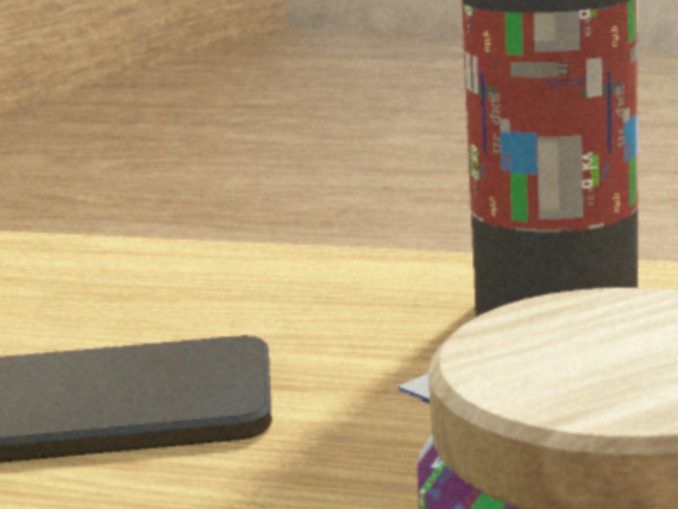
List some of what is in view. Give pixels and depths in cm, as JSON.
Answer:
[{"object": "phone", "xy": [107, 399], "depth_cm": 48.2}]

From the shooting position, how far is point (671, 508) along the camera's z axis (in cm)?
22.2

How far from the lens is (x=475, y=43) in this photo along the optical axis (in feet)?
1.660

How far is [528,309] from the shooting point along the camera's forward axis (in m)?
0.272

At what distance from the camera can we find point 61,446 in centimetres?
46.1

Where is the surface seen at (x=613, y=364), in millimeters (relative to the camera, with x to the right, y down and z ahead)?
(45, 18, 246)

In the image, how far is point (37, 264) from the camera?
64.1cm

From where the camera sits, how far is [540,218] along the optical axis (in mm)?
509

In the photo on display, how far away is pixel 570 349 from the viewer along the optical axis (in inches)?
9.99

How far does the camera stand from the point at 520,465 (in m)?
0.228
